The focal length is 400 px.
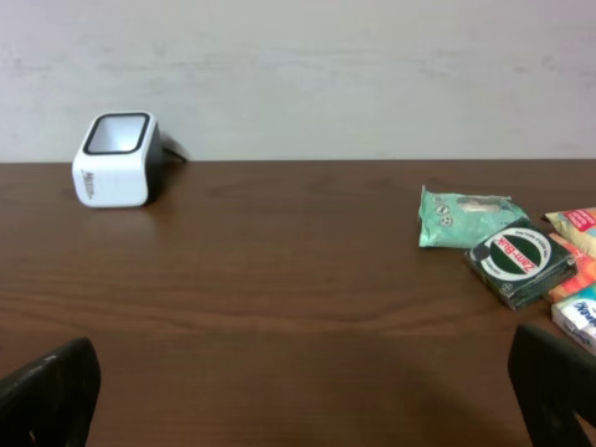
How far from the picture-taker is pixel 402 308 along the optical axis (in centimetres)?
34.7

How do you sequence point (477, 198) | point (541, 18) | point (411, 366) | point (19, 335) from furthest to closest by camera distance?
1. point (541, 18)
2. point (477, 198)
3. point (19, 335)
4. point (411, 366)

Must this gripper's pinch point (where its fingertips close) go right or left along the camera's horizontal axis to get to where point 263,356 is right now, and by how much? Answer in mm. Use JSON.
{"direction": "left", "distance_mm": 25}

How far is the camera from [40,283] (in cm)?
38.6

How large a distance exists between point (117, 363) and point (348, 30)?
474 mm

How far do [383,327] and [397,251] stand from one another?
0.364ft

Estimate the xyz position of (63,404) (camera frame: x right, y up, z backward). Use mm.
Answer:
(-46, -36, -79)

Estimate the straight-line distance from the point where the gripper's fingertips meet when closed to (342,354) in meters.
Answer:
0.223

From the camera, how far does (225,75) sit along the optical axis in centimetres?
56.4

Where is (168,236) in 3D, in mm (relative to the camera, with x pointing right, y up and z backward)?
(-145, -15, -451)

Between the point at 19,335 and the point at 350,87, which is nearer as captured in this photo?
the point at 19,335

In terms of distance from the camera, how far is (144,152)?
49.3 centimetres

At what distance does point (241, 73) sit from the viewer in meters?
0.562

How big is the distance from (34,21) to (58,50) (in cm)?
4.3

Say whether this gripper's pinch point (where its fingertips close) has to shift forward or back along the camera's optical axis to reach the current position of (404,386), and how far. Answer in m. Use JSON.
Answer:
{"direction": "forward", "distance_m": 0.186}

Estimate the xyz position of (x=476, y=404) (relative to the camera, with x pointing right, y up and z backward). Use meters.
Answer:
(0.119, -0.121, -0.268)

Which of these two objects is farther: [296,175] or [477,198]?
[296,175]

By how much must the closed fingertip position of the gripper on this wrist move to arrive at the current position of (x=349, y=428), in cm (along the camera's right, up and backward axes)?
(3.4, -9.6, -16.1)

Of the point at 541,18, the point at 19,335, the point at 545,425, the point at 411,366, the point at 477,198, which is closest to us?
the point at 545,425

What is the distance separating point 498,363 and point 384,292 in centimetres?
10.6

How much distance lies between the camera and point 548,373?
81mm

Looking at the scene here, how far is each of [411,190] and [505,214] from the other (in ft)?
0.468

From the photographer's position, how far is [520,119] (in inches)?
23.17

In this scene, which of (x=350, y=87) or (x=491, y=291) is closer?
(x=491, y=291)

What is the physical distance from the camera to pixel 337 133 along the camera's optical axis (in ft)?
1.980

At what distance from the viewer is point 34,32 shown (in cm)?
54.0

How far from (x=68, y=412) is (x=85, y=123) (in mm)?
620
